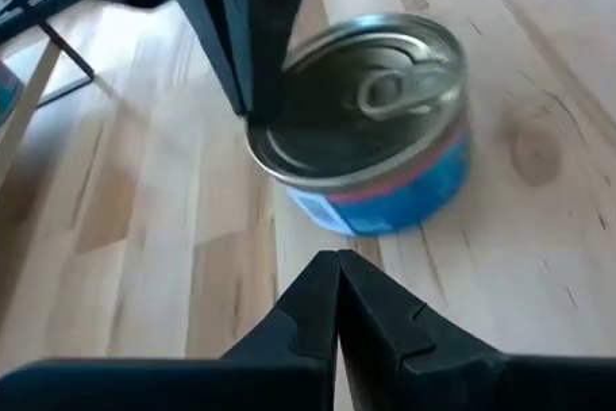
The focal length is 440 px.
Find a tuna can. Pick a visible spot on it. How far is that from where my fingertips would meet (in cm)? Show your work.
Where the fingertips would meet: at (340, 273), depth ≈ 11.0 cm
Tuna can: at (365, 146), depth ≈ 15.1 cm
Forward = object depth - fingertip depth = 15.1 - 11.0 = 4.1 cm
Right of the fingertips ≈ 1.2 cm
Down from the fingertips ≈ -3.6 cm
Straight-line distance = √(forward² + right² + down²) = √(4.1² + 1.2² + (-3.6)²) = 5.6 cm
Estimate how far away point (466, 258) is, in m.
0.155
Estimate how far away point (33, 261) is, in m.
0.260
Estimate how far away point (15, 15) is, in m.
0.520
